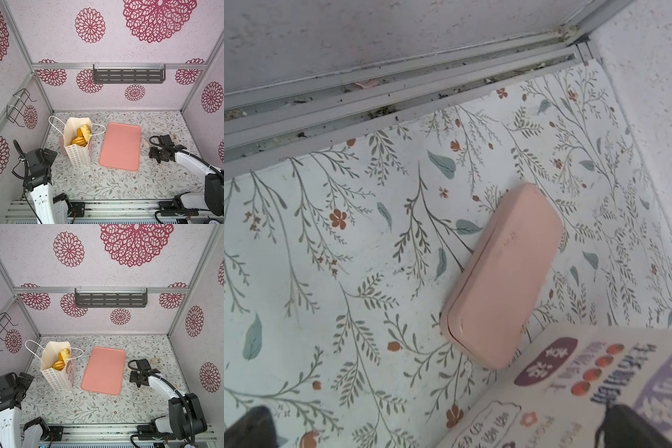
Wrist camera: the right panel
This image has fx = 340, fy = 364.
Query: Tell me the actual length of the small pink case seen at 502,276.
Result: About 16.3 cm
Query: Could you tell me whether the small pink case seen at 502,276 would fit into a gap 20 cm wide? Answer yes or no.
Result: Yes
